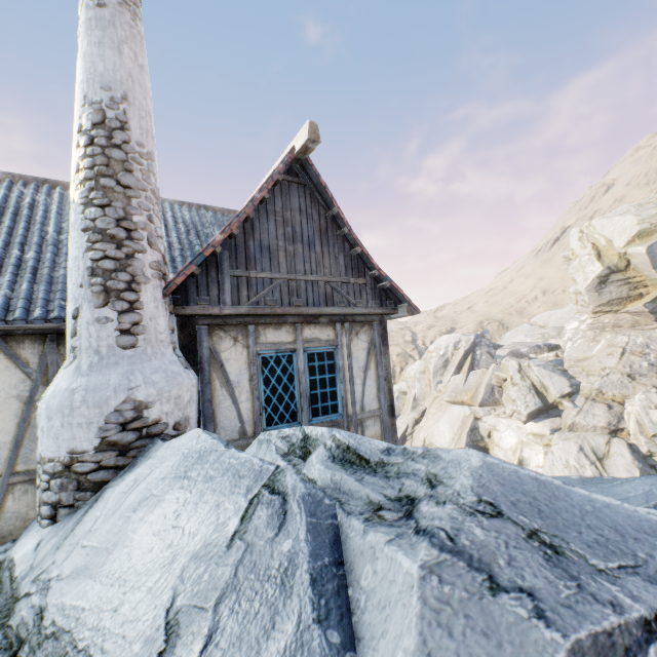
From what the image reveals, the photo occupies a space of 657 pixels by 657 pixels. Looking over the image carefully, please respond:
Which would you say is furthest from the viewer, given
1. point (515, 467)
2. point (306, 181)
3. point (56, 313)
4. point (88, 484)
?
point (306, 181)

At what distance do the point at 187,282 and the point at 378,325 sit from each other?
12.3 feet

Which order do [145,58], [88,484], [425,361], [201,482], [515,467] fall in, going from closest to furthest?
[515,467] → [201,482] → [88,484] → [145,58] → [425,361]

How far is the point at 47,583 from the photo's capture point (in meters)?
2.62

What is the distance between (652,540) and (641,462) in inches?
919

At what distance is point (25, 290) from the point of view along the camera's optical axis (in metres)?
4.38

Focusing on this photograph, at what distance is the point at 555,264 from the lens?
61.4 meters

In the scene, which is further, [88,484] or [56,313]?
[56,313]

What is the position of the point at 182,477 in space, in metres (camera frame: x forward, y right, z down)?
(2.78, -1.24, 1.26)

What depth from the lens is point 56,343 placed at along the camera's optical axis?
15.0 feet

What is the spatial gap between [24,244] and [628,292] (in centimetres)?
3526

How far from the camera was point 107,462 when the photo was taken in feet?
11.4

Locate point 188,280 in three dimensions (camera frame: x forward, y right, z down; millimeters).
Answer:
(4805, -2049, -698)

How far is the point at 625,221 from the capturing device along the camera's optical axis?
25.9m

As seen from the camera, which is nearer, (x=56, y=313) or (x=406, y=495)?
(x=406, y=495)

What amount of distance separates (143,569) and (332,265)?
507 centimetres

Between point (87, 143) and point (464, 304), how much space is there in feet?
254

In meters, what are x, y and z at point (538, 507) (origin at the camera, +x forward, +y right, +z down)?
(1.95, 1.25, 1.07)

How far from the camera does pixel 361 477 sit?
254cm

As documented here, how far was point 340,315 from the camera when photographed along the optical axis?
6.32 meters

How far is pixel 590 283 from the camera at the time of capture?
2733cm

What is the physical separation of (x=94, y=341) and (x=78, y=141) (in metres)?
2.57

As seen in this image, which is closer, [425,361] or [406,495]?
[406,495]
